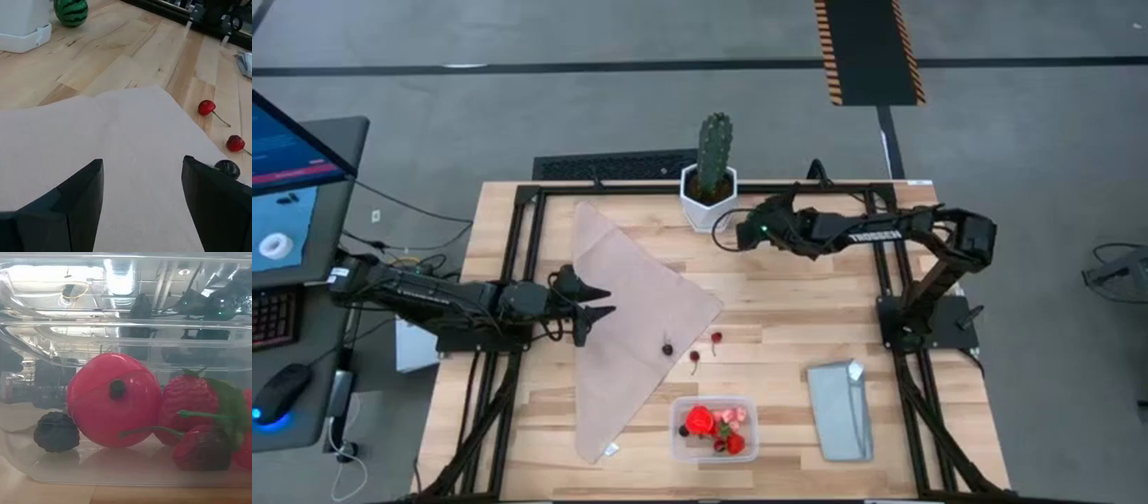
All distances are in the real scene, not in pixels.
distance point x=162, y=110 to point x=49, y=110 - 147 mm
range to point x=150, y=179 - 222 mm
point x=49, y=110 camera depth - 255 mm
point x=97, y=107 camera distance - 281 mm
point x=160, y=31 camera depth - 550 mm
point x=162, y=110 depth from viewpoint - 311 mm
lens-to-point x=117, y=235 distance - 175 mm
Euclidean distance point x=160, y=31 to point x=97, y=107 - 358 mm
